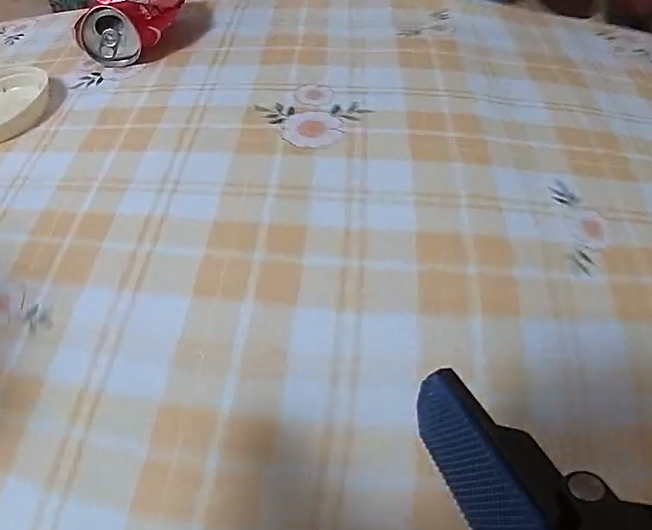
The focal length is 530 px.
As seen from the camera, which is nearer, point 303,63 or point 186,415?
point 186,415

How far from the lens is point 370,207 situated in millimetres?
276

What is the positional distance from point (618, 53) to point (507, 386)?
36.0cm

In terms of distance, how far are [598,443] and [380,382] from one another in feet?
0.33

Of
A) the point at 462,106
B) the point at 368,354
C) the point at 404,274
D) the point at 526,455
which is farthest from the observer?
the point at 462,106

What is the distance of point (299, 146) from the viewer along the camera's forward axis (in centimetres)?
30.8

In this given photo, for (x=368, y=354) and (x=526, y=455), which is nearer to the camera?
(x=526, y=455)

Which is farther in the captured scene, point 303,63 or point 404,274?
point 303,63

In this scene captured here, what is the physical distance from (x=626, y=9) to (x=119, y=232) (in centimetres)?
55.8

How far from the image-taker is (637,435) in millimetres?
196

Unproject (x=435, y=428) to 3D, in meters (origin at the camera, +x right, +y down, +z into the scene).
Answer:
(0.025, 0.035, 0.109)

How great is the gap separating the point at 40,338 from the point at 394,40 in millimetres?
333

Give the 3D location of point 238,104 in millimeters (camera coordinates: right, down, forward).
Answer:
(-56, -106, 337)

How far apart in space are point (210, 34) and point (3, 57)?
20.9 cm

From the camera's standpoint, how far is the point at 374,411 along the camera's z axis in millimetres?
207

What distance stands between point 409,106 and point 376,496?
24.3 centimetres

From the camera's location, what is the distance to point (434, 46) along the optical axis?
1.273 feet

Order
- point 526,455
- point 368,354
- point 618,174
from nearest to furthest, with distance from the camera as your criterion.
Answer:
1. point 526,455
2. point 368,354
3. point 618,174

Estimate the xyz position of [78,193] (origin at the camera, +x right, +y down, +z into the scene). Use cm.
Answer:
(-14.4, -4.1, 28.4)

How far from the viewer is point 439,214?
0.901ft

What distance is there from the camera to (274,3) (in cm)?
44.2

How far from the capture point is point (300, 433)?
0.20 m

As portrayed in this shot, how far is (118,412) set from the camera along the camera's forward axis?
7.93 inches
